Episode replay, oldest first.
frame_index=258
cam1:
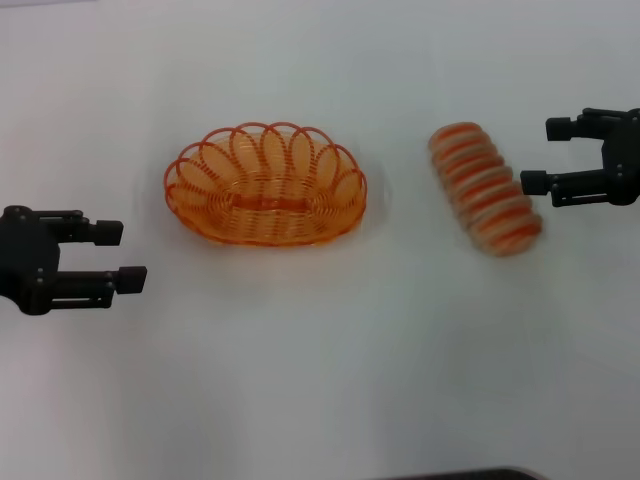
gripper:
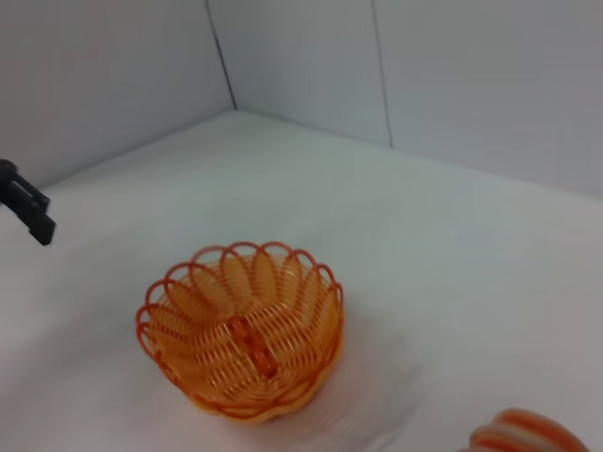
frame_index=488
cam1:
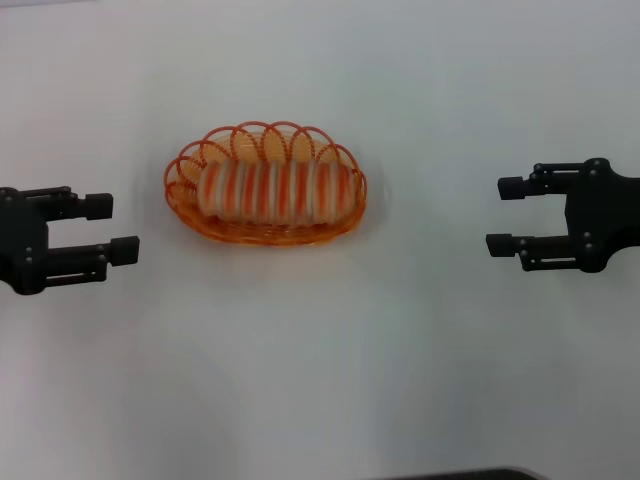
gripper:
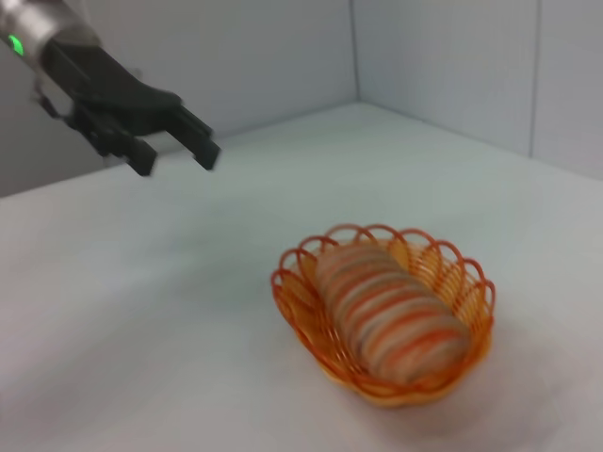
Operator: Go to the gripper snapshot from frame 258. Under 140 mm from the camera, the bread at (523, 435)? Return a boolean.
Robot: False
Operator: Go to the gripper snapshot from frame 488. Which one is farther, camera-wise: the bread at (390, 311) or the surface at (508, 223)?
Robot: surface at (508, 223)
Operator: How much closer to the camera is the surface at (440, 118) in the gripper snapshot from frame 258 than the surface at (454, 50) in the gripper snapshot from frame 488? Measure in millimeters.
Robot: 123
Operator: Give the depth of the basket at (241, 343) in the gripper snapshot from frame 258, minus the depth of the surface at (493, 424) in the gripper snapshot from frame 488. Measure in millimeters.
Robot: 88
